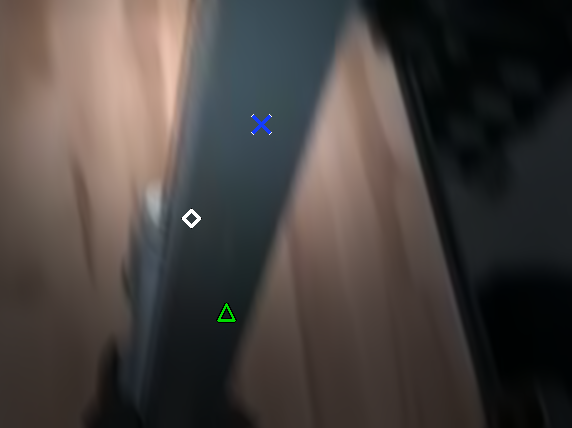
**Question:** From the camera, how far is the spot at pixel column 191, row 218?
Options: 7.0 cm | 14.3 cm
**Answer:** 7.0 cm

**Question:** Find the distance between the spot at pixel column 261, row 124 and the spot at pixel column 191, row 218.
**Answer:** 1.1 cm.

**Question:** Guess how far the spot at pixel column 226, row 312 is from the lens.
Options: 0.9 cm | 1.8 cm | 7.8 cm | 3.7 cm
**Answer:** 7.8 cm

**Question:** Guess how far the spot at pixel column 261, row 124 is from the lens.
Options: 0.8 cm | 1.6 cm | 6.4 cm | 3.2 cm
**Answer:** 6.4 cm

